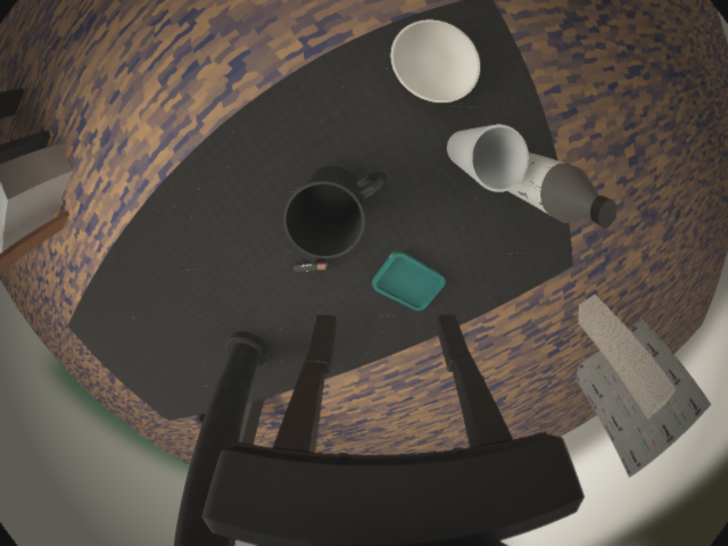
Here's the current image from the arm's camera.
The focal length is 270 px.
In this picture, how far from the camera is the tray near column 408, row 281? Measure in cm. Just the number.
44.9
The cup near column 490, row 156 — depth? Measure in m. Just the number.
0.316
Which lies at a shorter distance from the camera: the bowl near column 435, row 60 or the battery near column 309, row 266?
bowl
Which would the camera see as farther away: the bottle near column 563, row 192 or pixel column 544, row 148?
pixel column 544, row 148
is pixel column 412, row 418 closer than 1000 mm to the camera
No
